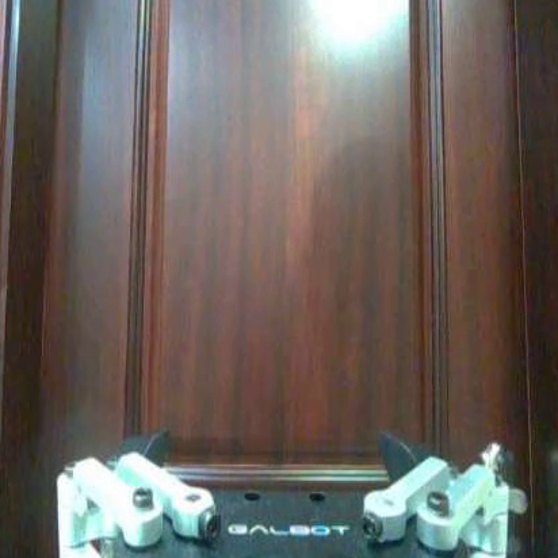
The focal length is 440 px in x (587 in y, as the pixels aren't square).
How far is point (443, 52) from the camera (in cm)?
63.9
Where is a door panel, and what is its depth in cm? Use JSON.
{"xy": [286, 237], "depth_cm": 61.7}
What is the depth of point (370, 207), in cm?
62.1
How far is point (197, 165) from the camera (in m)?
0.62
